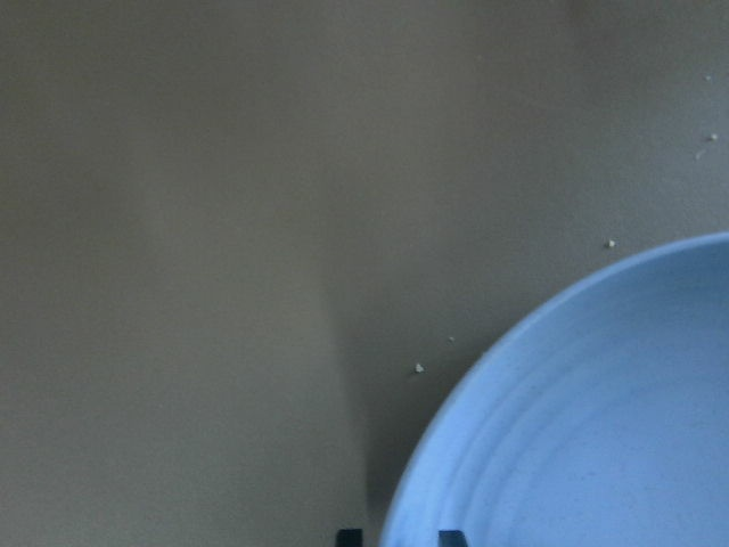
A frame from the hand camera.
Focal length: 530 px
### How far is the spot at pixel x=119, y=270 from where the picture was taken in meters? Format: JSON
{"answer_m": 0.163}

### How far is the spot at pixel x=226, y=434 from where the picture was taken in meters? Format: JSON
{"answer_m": 0.166}

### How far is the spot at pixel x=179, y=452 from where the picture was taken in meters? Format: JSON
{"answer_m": 0.165}

